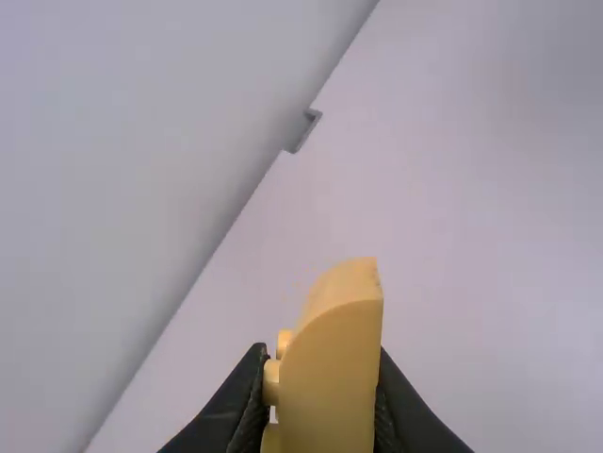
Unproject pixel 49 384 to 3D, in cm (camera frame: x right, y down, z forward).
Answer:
(-32.3, 19.2, 45.2)

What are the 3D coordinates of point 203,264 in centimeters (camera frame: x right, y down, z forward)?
(-15.1, 4.9, 52.2)

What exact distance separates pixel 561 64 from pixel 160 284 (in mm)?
505

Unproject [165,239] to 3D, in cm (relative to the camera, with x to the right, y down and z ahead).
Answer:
(-18.4, 1.2, 46.9)

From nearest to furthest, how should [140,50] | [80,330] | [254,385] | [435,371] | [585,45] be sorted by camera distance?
[254,385] → [435,371] → [585,45] → [140,50] → [80,330]

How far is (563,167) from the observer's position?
0.289 metres

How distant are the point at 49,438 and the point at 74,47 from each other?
0.483 metres

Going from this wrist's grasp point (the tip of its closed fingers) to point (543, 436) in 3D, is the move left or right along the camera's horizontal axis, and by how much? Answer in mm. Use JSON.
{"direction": "right", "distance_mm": 151}

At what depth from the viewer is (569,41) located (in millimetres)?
325

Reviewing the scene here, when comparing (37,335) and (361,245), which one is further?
(37,335)

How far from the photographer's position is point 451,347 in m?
0.287

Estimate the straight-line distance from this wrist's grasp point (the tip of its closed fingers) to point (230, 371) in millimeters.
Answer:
346

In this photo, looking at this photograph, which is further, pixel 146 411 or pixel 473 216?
pixel 146 411

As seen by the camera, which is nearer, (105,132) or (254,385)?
(254,385)

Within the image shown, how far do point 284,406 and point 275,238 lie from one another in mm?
373

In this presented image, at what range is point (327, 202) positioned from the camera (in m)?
0.417

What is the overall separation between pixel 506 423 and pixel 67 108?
45.4 cm

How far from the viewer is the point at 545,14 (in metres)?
0.348

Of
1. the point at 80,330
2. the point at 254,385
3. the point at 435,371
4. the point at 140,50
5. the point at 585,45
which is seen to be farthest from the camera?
the point at 80,330

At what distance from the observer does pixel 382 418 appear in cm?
6.6

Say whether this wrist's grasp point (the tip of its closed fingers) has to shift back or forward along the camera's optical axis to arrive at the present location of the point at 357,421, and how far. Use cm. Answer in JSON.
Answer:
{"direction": "back", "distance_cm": 2.4}

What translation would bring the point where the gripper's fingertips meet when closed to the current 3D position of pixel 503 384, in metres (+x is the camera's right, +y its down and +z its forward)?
(0.137, 0.075, 0.164)

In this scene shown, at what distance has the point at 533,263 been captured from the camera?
276 mm

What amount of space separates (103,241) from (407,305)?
13.49 inches

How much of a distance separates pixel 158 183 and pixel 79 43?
15.6 cm

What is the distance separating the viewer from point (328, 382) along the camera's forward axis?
6.9cm

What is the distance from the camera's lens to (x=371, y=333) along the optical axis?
2.65 inches
